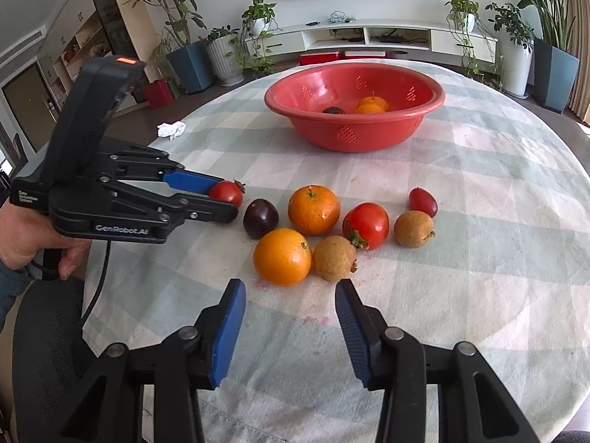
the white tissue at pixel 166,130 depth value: 14.2 in
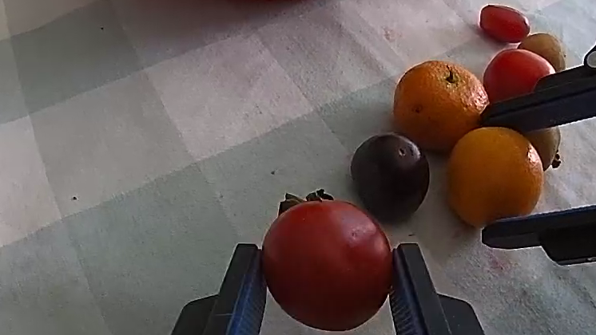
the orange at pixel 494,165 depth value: 6.4 in
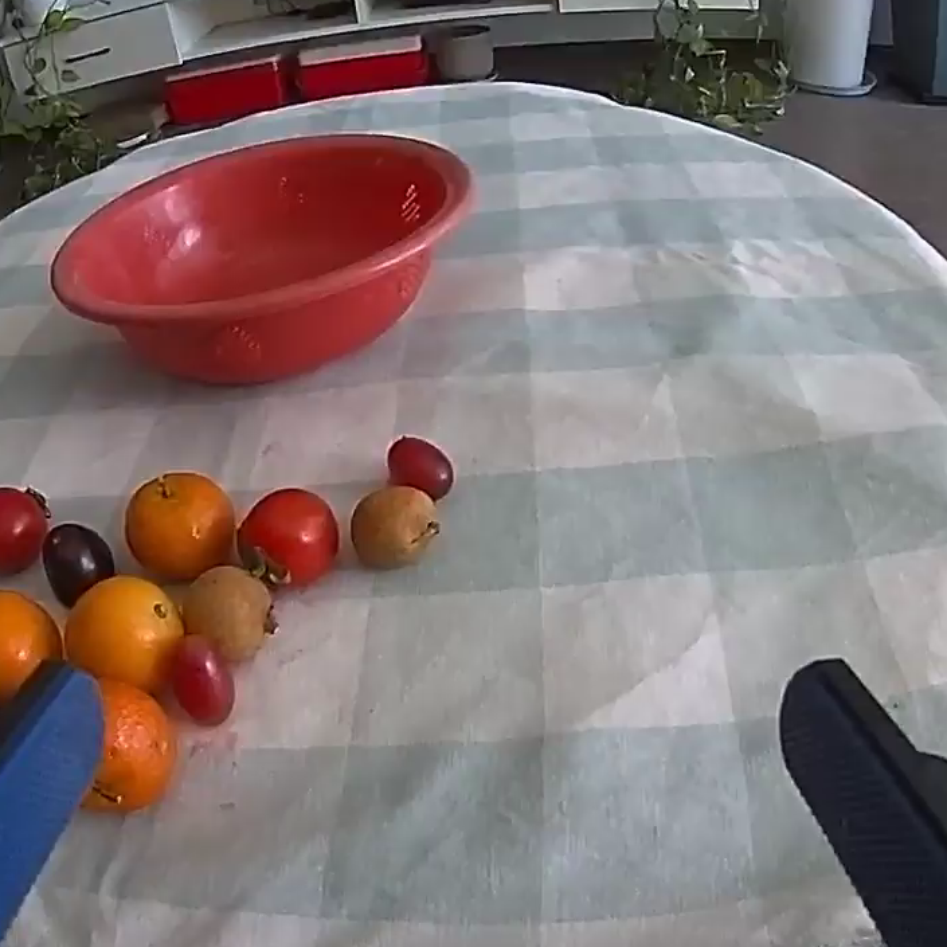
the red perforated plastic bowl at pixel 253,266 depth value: 17.0 in
